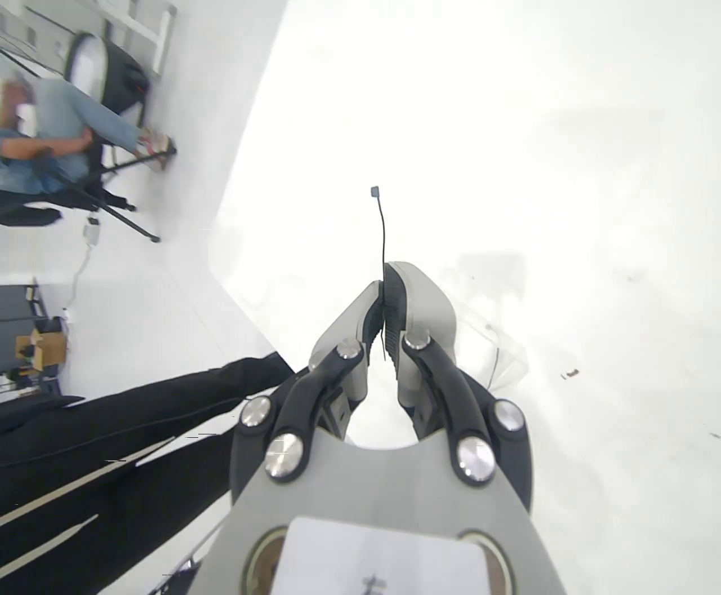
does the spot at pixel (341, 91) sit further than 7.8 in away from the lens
Yes.
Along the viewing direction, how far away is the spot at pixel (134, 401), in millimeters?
602 mm.
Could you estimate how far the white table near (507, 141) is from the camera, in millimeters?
200 mm.
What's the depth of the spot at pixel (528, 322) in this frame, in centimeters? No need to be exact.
20 cm.
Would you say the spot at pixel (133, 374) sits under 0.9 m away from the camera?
No.
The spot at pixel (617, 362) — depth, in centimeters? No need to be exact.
17 cm.
